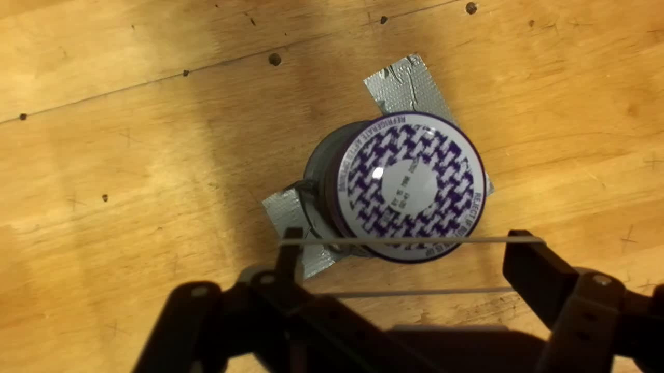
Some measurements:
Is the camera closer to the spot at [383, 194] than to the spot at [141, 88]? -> yes
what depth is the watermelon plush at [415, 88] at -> no watermelon plush in this image
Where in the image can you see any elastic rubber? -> [394, 241]
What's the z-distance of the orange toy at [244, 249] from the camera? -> no orange toy visible
